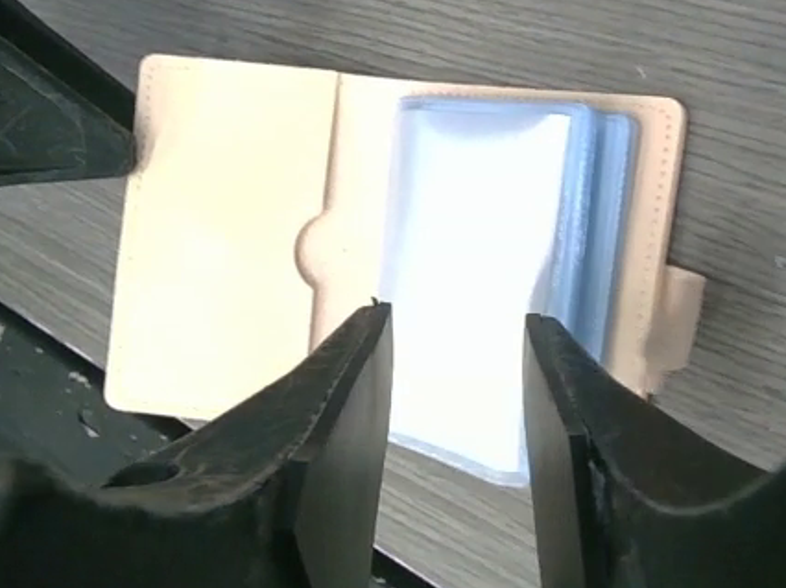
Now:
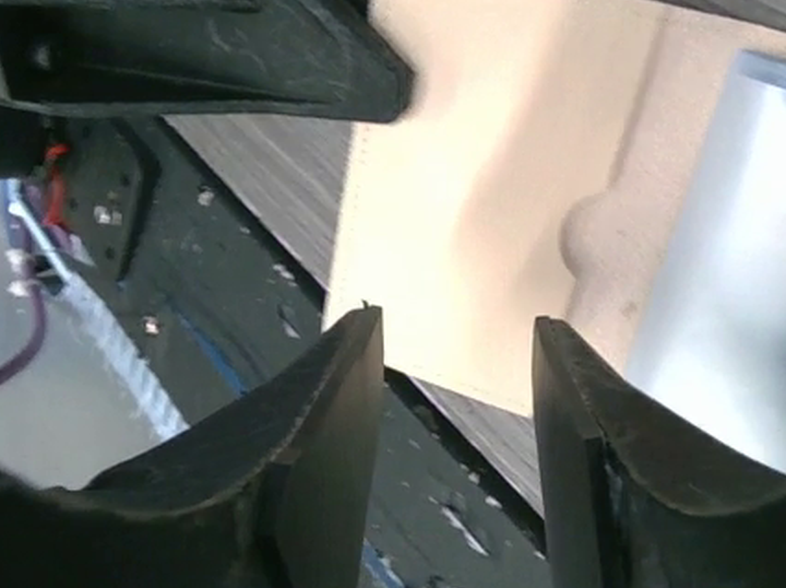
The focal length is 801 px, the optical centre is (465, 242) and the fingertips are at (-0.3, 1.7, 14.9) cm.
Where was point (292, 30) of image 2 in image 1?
[33, 114]
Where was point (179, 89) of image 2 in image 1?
out of view
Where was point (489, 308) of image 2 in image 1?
[251, 335]
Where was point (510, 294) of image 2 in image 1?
[264, 316]
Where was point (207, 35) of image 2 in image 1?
out of view
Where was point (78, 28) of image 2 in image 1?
out of view
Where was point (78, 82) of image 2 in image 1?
out of view
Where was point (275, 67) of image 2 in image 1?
[23, 145]
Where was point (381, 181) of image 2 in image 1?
[145, 238]
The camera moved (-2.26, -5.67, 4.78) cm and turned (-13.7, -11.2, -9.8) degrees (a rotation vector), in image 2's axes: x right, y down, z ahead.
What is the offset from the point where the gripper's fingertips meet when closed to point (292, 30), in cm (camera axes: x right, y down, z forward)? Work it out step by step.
Same point in image 1: (33, 114)
Lens distortion: small
With the camera's turn undone = (33, 114) rotated by (13.7, 11.2, 9.8) degrees = (237, -135)
Shift in y = -135 - 30 = -165 px
Pixels from centre = -135 - 242 = -377 px
Depth = (focal length * move down - pixels from centre * move ahead) / shift = (801 * (-5.67) - (-377) * 4.78) / (-165) = (-4541.67 - (-1802.06)) / (-165) = -2739.61 / (-165) = 16.6 cm
Right of the camera = (x - centre x) * depth / focal length = (292 - 465) * 16.6 / 801 = -3.6 cm
Down from the camera = (y - centre y) * depth / focal length = (30 - 242) * 16.6 / 801 = -4.4 cm
From the fingertips = (right, down, depth) - fingertips = (-3.6, -4.4, 16.6) - (-0.3, 1.7, 14.9) = (-3.3, -6.1, 1.7) cm
Between the fingers? no
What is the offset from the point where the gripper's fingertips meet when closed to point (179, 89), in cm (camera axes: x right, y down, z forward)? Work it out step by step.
Same point in image 1: out of view, so can't triangulate
Estimated depth ~ 16.7 cm
Right of the camera = (x - centre x) * depth / focal length = (179 - 465) * 16.7 / 801 = -6.0 cm
Down from the camera = (y - centre y) * depth / focal length = (89 - 242) * 16.7 / 801 = -3.2 cm
From the fingertips = (right, down, depth) - fingertips = (-6.0, -3.2, 16.7) - (-0.3, 1.7, 14.9) = (-5.7, -4.9, 1.8) cm
Between the fingers? no
